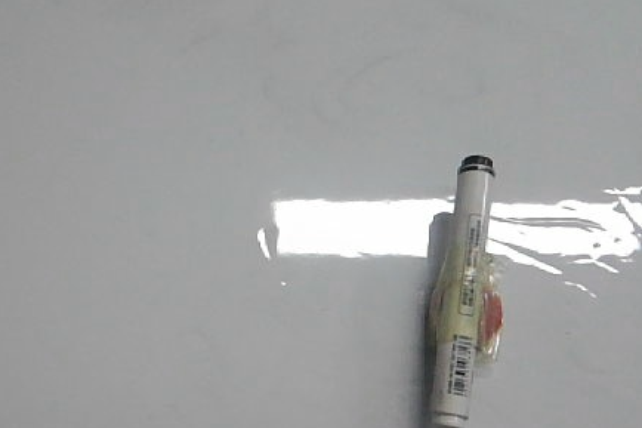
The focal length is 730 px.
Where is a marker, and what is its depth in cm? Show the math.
Pixel: (456, 299)
Endpoints: (431, 318), (479, 322)
Size in the image = sqrt((479 - 431)**2 + (322 - 318)**2) = 48 px
Real size ~ 1.9 cm
Distance from the camera = focal length * real size / size in the image = 730 * 1.9 / 48 = 28.9 cm
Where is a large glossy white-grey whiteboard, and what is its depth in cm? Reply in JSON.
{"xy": [76, 329], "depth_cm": 29.5}
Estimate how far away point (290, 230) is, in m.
0.314
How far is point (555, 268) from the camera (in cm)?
32.0
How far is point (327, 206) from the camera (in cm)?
31.9
